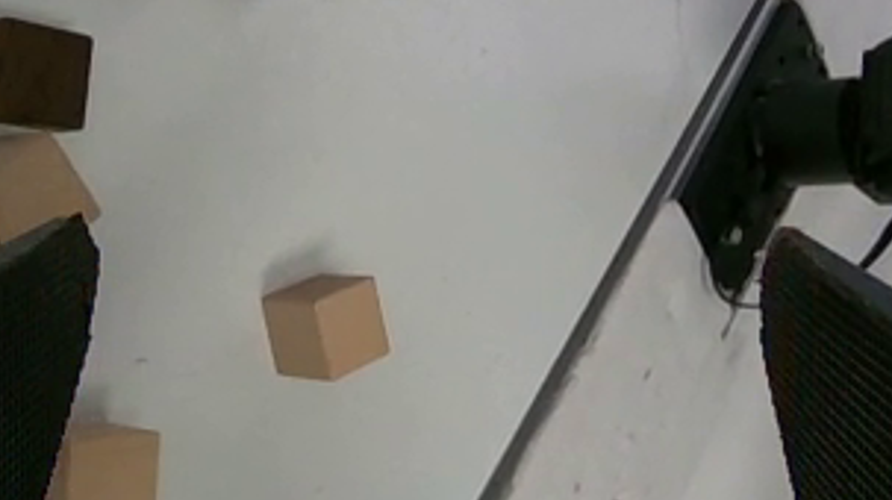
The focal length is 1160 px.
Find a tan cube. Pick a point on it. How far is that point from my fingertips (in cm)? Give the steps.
Where the fingertips would meet: pixel (420, 244), depth ≈ 14.9 cm
Tan cube: pixel (325, 322), depth ≈ 39.7 cm
Ahead = object depth - fingertip depth = 39.7 - 14.9 = 24.8 cm
Right of the fingertips ≈ -4.3 cm
Down from the fingertips ≈ 5.6 cm
Total distance = sqrt(ahead^2 + right^2 + down^2) = sqrt(24.8^2 + (-4.3)^2 + 5.6^2) = 25.8 cm
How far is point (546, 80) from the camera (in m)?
0.552
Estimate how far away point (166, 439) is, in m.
0.378
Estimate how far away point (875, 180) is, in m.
0.620
